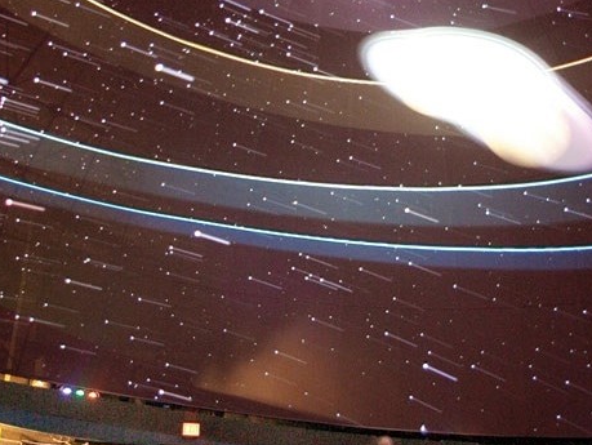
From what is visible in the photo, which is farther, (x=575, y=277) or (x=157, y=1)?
(x=575, y=277)

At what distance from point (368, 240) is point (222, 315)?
1894mm

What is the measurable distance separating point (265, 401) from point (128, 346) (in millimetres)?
1588

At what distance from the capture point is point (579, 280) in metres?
9.10

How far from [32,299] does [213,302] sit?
1746 millimetres

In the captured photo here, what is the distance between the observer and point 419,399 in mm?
9065

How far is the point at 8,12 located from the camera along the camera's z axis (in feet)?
25.0

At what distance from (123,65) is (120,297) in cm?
223

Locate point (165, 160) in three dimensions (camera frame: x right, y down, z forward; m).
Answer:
(-1.38, -0.66, 9.79)

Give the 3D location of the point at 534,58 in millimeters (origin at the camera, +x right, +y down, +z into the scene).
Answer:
(2073, -1423, 8023)

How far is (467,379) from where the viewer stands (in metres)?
9.16

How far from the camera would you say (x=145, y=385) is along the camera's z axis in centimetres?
844

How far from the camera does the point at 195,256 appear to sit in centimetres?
967

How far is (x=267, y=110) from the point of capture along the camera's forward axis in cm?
895

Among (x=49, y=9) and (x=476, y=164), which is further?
(x=476, y=164)

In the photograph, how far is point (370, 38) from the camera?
26.0 feet

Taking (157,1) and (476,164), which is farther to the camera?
(476,164)

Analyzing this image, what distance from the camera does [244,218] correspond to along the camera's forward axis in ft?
32.8

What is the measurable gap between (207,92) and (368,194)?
2.22 m

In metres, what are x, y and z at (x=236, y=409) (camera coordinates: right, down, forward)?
(-0.51, 1.61, 7.95)

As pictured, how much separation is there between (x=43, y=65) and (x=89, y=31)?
0.62m
